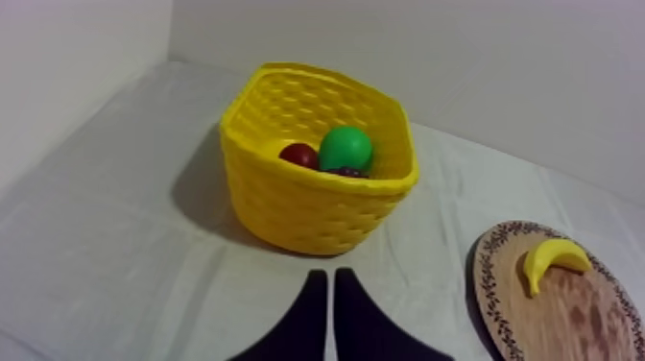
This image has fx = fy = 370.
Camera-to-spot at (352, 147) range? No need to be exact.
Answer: 42cm from the camera.
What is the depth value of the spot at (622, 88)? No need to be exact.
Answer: Its depth is about 56cm.
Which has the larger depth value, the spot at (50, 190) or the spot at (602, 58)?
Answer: I think the spot at (602, 58).
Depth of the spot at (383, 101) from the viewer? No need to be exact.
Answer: Close to 45cm.
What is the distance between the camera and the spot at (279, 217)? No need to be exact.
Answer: 31cm or so.
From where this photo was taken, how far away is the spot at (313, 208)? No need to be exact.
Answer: It's roughly 30cm from the lens.
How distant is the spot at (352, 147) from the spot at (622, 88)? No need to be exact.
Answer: It comes to 63cm.
